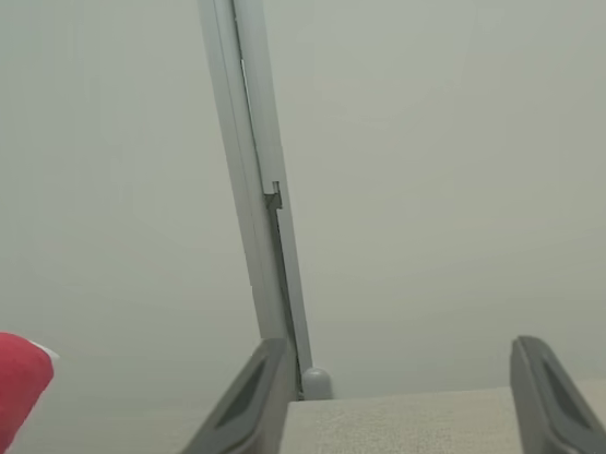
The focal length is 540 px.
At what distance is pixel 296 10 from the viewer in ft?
2.142

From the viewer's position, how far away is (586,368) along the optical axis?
678mm

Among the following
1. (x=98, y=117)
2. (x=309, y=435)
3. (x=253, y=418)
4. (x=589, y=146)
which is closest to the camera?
(x=253, y=418)

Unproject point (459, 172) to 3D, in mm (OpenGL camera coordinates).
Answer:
(190, 67, -658)

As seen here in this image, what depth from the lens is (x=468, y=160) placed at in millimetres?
653

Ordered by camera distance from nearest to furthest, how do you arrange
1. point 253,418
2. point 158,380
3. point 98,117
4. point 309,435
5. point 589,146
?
1. point 253,418
2. point 309,435
3. point 589,146
4. point 98,117
5. point 158,380

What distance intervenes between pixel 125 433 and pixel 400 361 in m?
0.412

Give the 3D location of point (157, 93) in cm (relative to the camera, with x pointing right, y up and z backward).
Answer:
(-16.8, 15.4, -69.5)

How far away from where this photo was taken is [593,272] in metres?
0.652

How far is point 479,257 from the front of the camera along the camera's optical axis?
675 millimetres

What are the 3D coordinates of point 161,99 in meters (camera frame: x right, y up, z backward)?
(-0.165, 0.147, -0.696)

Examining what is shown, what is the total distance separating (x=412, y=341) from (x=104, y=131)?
467 millimetres

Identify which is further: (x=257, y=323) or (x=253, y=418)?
(x=257, y=323)

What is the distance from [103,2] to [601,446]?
28.48 inches

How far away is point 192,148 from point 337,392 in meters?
0.376

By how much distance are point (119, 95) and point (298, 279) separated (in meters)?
0.304

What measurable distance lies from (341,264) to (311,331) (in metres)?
0.106

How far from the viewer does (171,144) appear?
2.317ft

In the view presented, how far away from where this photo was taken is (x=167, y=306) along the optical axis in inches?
29.72

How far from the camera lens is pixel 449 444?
33.0cm

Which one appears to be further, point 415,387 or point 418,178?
point 415,387

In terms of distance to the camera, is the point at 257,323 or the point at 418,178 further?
the point at 257,323

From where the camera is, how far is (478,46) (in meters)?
0.626
